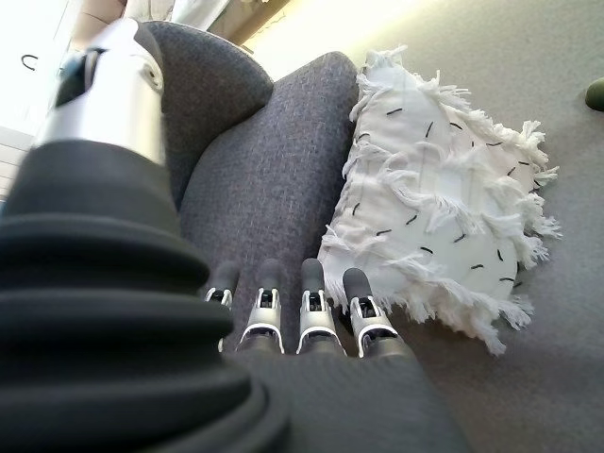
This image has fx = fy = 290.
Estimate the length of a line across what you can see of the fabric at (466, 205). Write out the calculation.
Physical span ≈ 42.7 cm
Endpoints: (343, 167), (560, 235)
Span in pixels = √((560 - 343)² + (235 - 167)²) = 227 px
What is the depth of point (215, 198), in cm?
70.9
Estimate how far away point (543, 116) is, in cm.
60.3
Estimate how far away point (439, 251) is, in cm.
42.1
